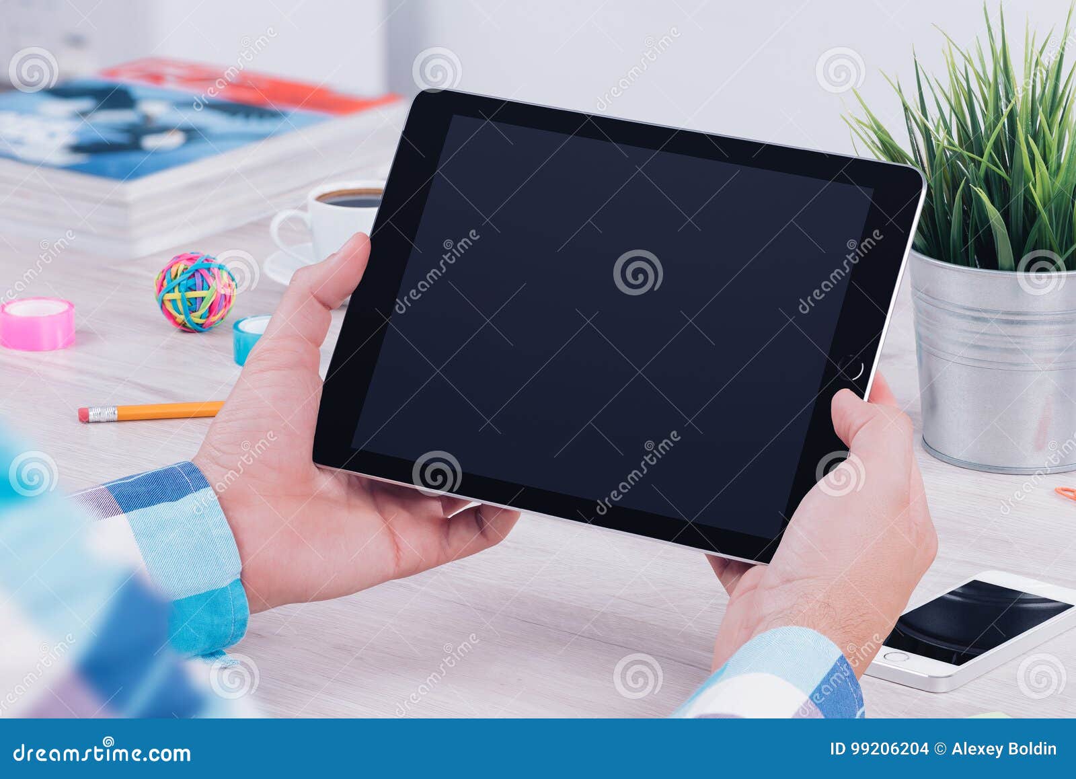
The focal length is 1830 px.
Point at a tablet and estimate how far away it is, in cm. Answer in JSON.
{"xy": [616, 319], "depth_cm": 81.3}
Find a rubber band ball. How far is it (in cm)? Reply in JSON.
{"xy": [195, 292], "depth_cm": 109.6}
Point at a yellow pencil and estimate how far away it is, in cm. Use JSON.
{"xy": [150, 411], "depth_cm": 99.7}
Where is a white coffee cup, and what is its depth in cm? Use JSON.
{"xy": [331, 216], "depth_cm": 113.2}
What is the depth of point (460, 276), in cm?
83.2
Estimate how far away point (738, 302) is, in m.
0.80
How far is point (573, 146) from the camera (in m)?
0.83
